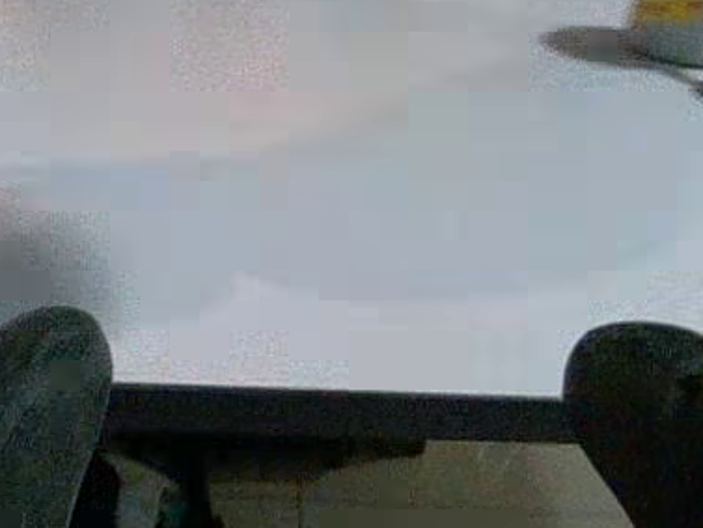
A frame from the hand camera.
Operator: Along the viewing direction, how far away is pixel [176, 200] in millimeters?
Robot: Approximately 264 millimeters.
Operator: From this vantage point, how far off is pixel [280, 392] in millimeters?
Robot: Maybe 187 millimeters.
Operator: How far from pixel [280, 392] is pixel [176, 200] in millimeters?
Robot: About 104 millimeters, straight-line.
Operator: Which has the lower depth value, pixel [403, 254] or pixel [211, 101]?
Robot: Pixel [403, 254], it seems.
